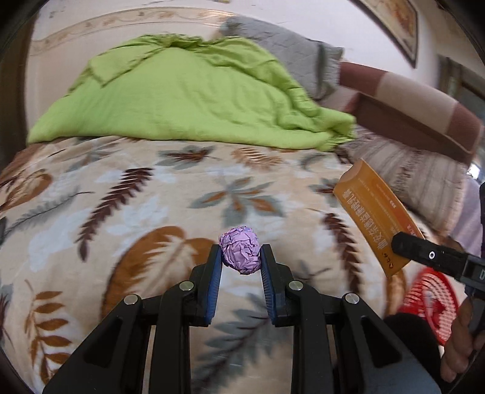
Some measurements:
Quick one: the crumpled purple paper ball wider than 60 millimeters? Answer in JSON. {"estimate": false}
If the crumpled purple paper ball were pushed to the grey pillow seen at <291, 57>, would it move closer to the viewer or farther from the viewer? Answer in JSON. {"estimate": "farther"}
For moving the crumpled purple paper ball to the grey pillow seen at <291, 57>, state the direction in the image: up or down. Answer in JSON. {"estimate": "up"}
